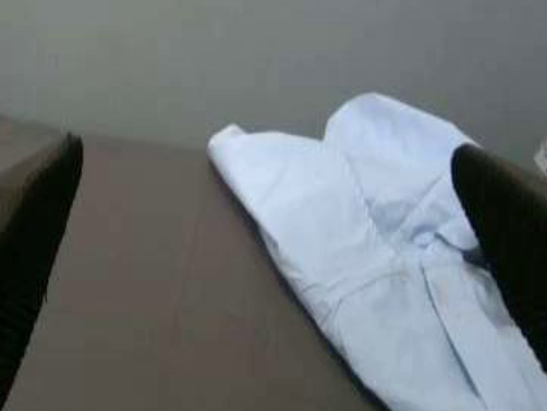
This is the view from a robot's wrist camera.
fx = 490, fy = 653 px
1. distance from camera to the shirt at pixel (397,249), in mm? A rough figure will do. Don't use digits.
four hundred seventy-one millimetres
2. distance from camera to the spot at pixel (355,237), in mm? A rough figure will do. Don't use digits.
four hundred seventy-six millimetres
3. How distant is the shirt at pixel (397,249) from the spot at pixel (343,75), in mm? A rough figure will do. Don't use digits.
three hundred five millimetres
4. At what distance from the camera does the spot at pixel (384,240) appear, in mm? A rough figure will do. Don't use digits.
four hundred seventy-seven millimetres
5. Which is closest to the camera between the spot at pixel (493,126) and the spot at pixel (452,243)?
the spot at pixel (452,243)
